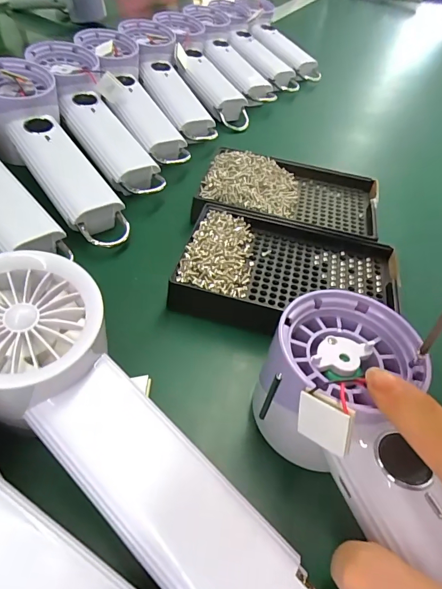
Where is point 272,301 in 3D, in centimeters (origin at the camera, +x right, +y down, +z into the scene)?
(3.1, 0.4, 24.1)

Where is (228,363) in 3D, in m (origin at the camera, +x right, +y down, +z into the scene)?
(0.004, 0.041, 0.233)

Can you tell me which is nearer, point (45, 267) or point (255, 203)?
point (45, 267)

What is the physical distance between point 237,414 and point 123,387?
0.272ft

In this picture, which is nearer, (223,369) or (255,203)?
(223,369)

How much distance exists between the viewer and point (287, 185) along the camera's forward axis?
33.3 cm

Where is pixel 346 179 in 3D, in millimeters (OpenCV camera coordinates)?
(108, -99, 348)

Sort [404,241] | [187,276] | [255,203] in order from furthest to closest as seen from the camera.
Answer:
[404,241] → [255,203] → [187,276]

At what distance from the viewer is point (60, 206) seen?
0.268 meters

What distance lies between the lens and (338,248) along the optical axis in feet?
0.932

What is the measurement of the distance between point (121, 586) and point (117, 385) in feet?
0.223

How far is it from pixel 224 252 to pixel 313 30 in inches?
44.97

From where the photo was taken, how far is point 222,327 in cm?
24.2

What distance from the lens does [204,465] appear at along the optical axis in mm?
151

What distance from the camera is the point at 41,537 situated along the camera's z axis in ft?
0.402

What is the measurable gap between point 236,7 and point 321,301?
55.3cm

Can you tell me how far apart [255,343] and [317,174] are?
0.188 m

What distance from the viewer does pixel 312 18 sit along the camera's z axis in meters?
1.084

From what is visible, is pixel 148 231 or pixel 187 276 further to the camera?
pixel 148 231

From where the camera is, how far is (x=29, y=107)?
11.76 inches

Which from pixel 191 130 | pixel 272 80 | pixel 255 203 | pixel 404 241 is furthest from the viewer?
pixel 404 241

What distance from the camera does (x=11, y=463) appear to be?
0.168 m

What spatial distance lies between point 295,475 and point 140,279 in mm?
150
